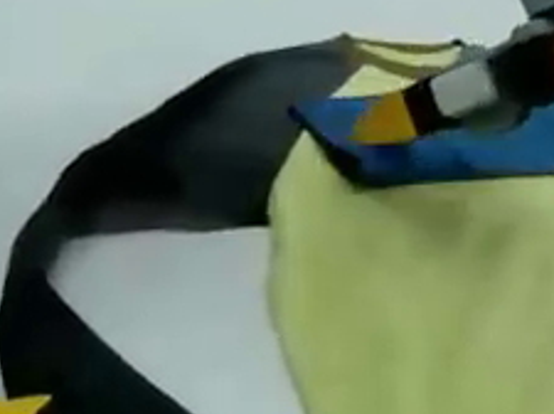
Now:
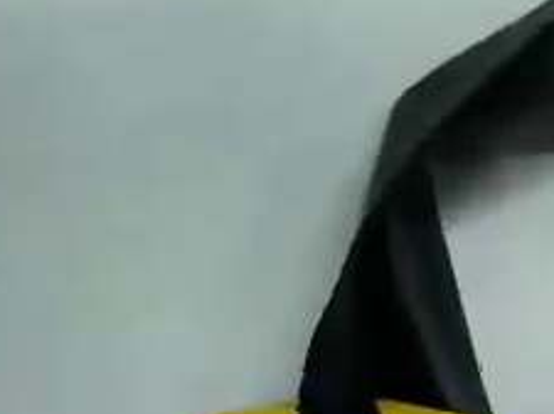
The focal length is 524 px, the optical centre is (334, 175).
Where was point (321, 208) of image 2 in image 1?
[123, 270]
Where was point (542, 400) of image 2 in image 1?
[266, 393]
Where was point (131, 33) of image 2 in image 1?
[12, 152]
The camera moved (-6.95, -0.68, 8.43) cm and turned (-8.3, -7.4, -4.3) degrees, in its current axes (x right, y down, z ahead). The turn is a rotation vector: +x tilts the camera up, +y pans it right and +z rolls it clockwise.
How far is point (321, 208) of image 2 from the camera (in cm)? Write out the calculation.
In image 1: (123, 270)
Lens distortion: too large to triangulate
Estimated depth ≈ 17.0 cm
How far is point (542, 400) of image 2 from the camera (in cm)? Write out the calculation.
In image 1: (266, 393)
Lens distortion: too large to triangulate
Estimated depth ≈ 13.7 cm
